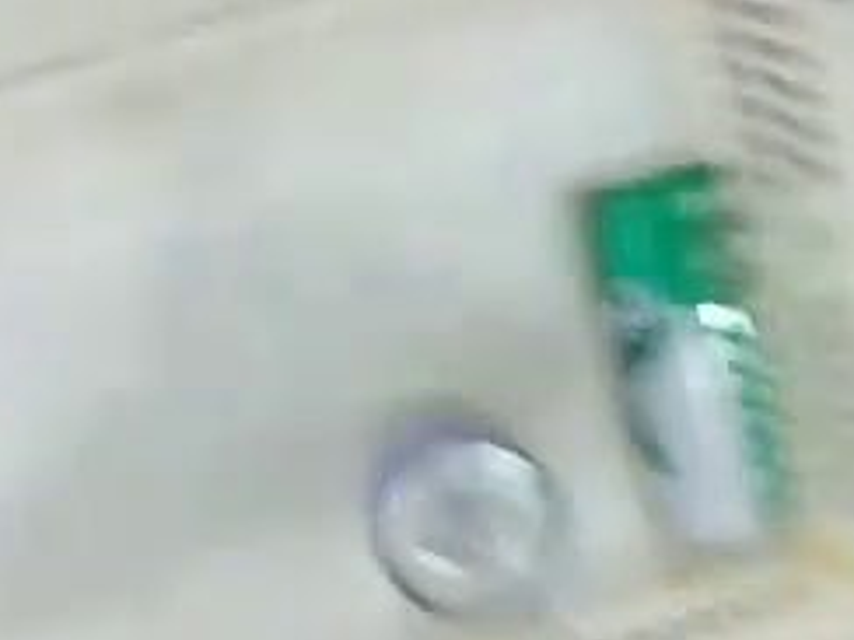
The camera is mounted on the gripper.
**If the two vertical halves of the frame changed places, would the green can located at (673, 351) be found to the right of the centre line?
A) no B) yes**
A) no

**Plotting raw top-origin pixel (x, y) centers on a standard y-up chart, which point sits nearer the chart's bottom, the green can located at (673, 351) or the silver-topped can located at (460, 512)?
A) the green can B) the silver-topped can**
A) the green can

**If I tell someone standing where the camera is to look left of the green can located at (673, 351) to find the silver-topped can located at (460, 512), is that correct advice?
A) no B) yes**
B) yes

